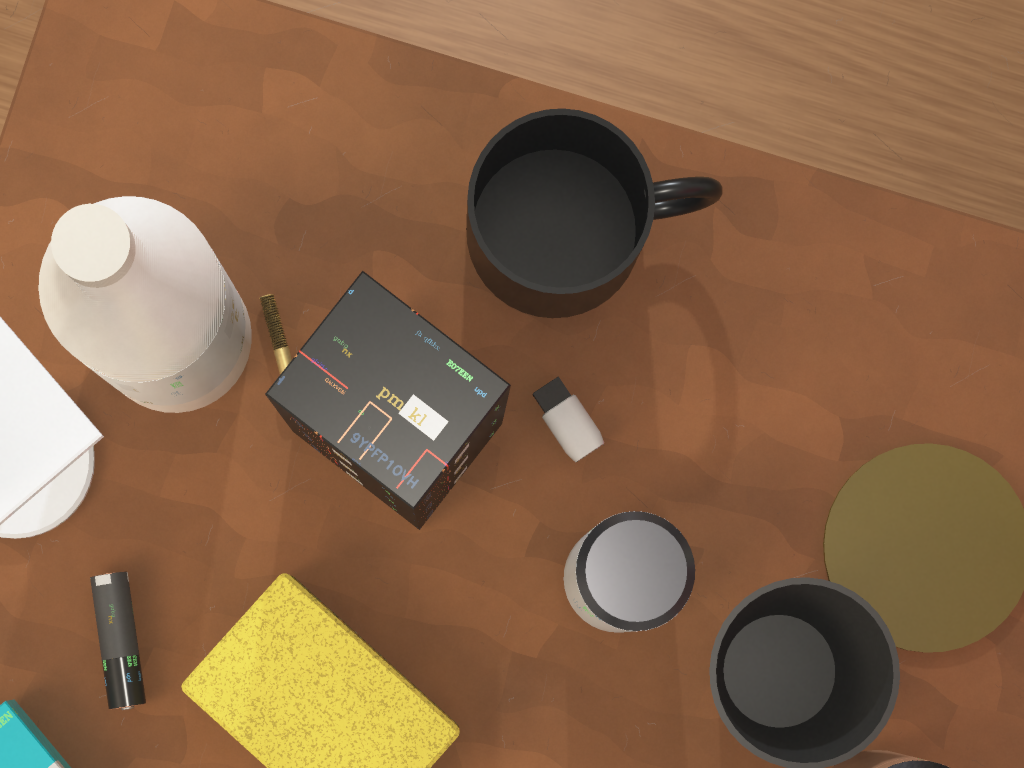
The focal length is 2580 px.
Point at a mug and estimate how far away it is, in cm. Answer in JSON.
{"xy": [566, 211], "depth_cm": 128.6}
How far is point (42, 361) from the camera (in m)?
1.28
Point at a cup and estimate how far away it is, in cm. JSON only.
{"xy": [804, 673], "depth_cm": 126.6}
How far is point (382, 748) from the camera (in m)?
1.22
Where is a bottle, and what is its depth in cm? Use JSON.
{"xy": [144, 303], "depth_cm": 104.8}
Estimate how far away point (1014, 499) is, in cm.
127.7
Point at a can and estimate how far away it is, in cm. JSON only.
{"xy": [630, 573], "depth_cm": 113.9}
